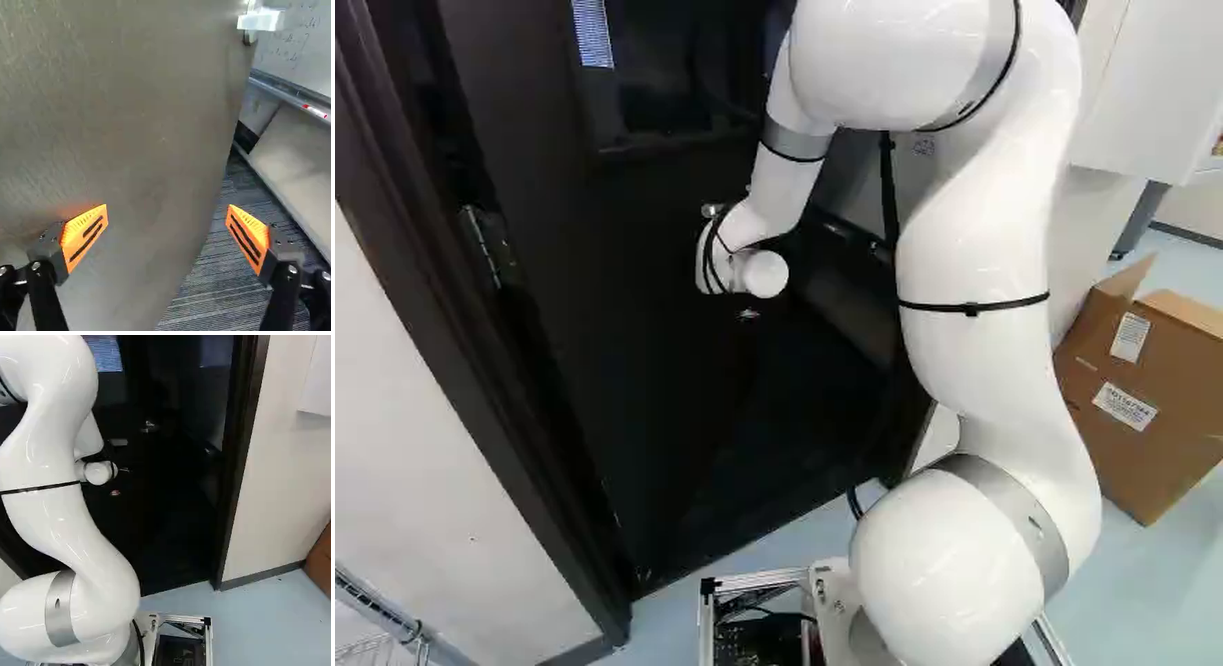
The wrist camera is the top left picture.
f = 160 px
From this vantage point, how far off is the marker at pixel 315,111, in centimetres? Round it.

73

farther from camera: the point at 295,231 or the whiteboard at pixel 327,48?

point at 295,231

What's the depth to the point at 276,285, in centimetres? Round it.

9

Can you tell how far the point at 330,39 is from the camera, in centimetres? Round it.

67

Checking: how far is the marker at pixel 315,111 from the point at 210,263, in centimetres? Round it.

89

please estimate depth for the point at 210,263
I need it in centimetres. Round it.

88

